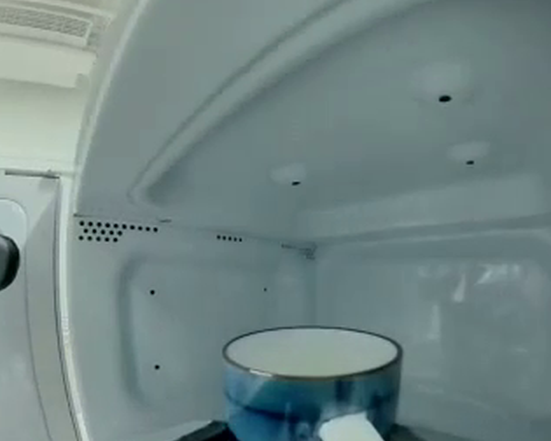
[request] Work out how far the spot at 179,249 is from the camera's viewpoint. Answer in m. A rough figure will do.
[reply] 0.24 m
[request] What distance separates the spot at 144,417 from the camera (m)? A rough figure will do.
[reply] 0.17 m
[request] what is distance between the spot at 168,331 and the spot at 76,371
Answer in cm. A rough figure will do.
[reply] 8 cm
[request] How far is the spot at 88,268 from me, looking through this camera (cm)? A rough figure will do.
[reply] 17 cm
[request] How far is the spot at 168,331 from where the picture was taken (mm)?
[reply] 213 mm
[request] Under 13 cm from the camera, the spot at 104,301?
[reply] no
